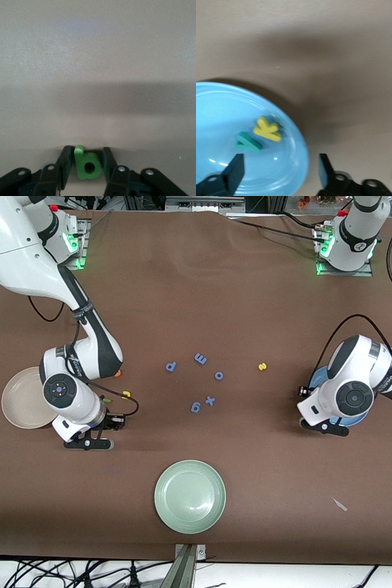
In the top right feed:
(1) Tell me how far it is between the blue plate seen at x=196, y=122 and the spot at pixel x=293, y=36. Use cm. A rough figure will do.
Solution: Roughly 15 cm.
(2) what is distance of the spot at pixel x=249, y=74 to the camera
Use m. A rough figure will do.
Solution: Roughly 0.17 m.
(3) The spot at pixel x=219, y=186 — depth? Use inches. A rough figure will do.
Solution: Roughly 4 in.
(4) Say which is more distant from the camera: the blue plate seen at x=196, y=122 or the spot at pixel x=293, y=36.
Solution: The blue plate seen at x=196, y=122.
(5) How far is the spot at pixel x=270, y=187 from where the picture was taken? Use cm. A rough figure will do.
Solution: Roughly 22 cm.
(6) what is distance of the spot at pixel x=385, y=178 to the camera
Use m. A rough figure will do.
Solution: Roughly 0.23 m.
